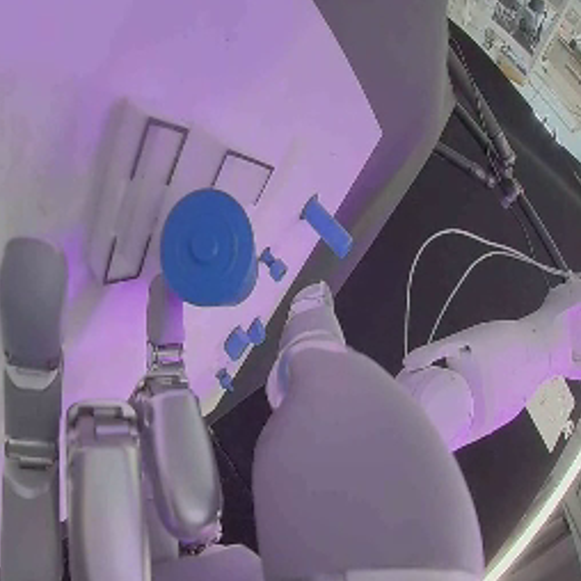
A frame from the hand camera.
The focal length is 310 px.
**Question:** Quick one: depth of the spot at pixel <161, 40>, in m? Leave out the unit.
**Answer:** 0.082

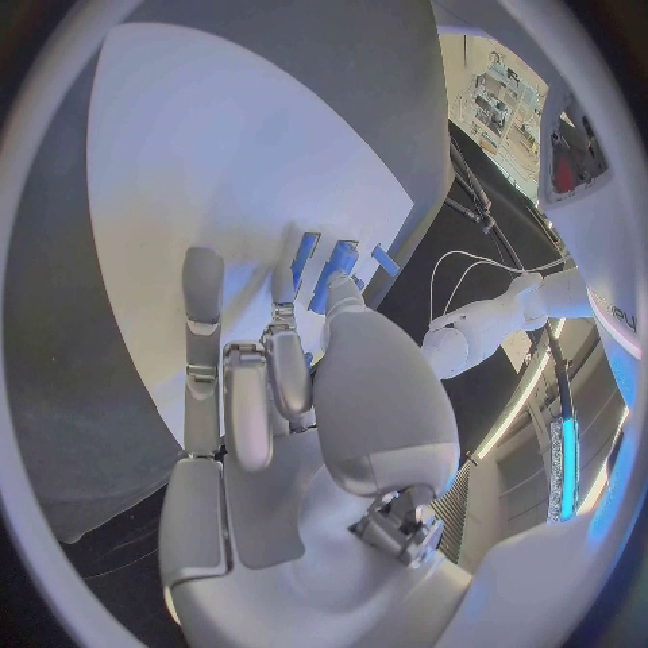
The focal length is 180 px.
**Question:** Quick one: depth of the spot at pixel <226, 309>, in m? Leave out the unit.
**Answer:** 0.119

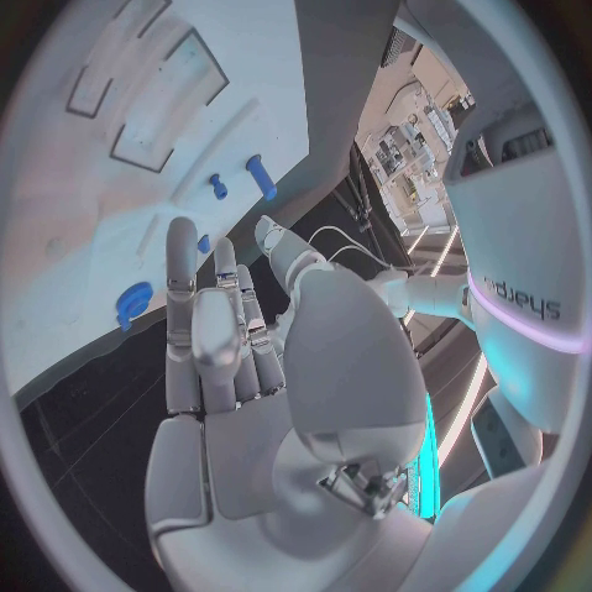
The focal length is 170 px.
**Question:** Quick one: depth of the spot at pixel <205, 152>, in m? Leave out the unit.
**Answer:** 0.109

